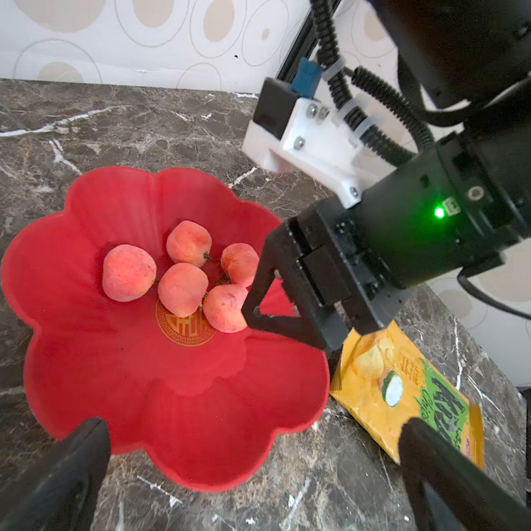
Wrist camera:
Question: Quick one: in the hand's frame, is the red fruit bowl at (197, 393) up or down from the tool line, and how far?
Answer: down: 107 mm

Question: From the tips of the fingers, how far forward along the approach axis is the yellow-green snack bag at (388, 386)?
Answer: 165 mm

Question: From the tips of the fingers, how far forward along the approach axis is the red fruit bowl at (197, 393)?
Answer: 108 mm

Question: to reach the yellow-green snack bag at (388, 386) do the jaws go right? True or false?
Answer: true

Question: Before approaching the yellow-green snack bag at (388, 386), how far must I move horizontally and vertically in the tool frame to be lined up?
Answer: right: 144 mm / down: 162 mm

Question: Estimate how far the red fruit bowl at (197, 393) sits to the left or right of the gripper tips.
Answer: left: 45 mm

